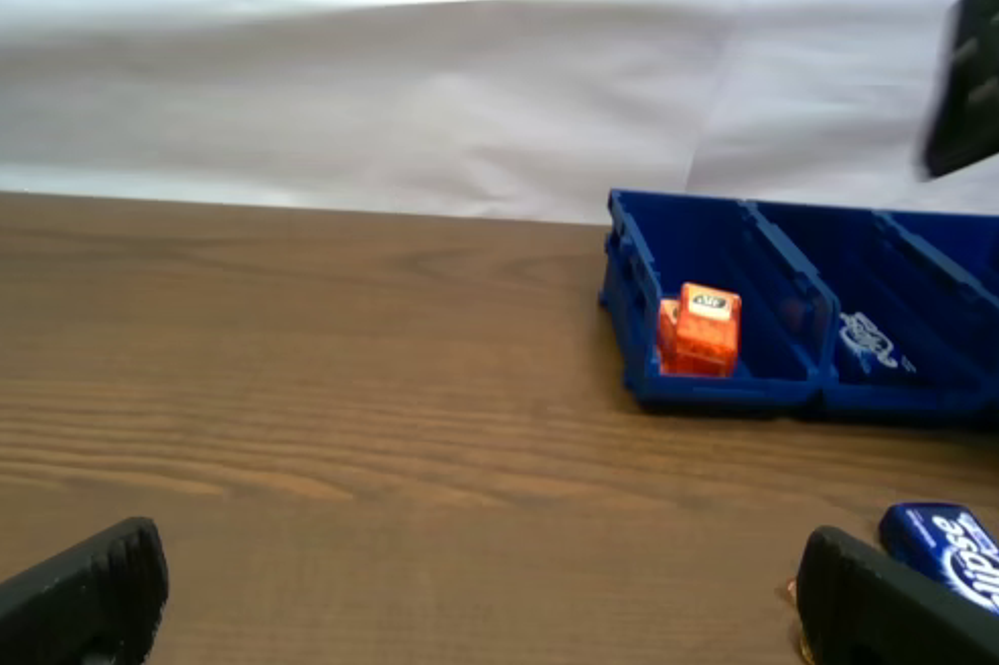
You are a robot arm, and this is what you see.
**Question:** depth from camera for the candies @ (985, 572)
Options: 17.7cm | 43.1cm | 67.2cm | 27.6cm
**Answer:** 27.6cm

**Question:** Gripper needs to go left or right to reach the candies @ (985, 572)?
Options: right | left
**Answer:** right

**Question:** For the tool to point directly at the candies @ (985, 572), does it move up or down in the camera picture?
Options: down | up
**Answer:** down

